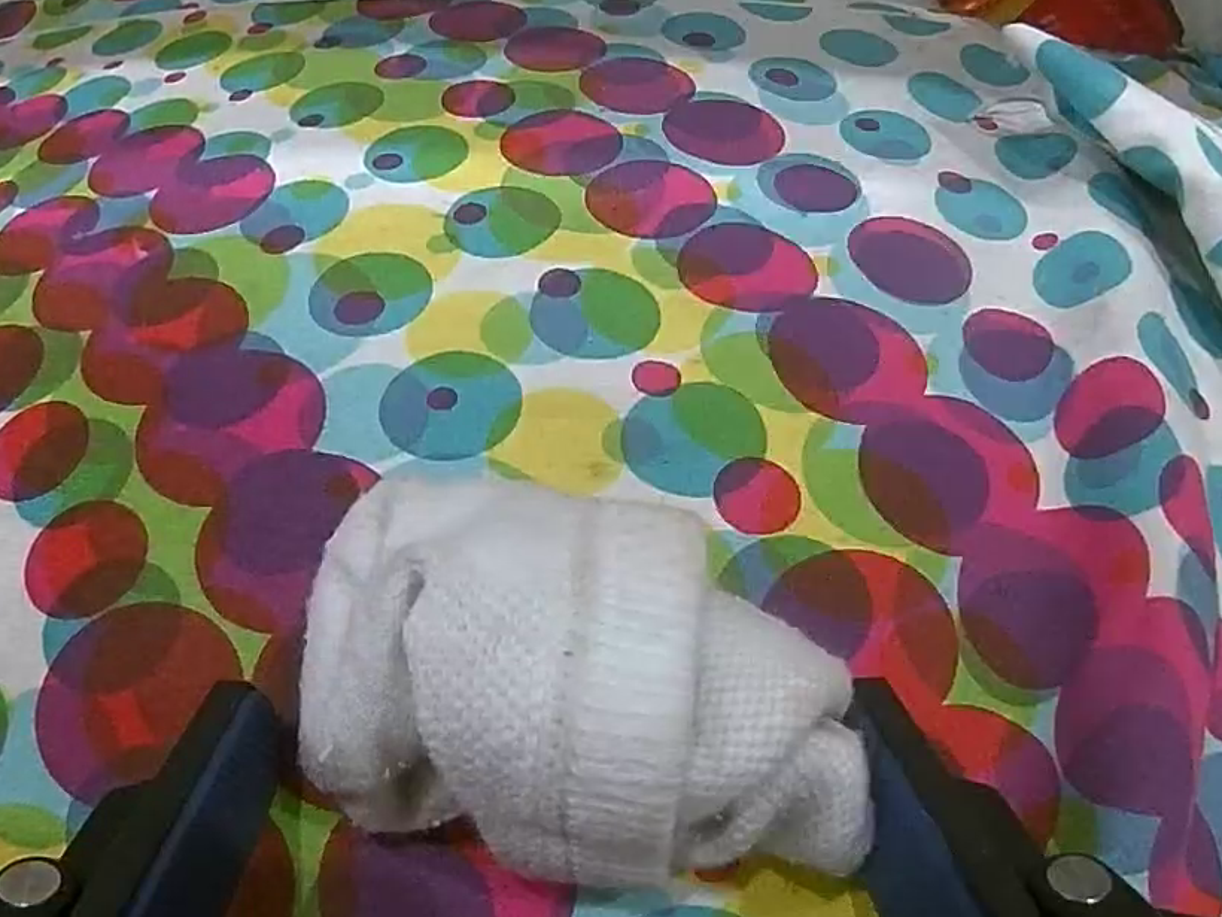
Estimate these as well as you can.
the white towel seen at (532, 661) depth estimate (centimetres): 9.2
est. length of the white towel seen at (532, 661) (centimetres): 6.3
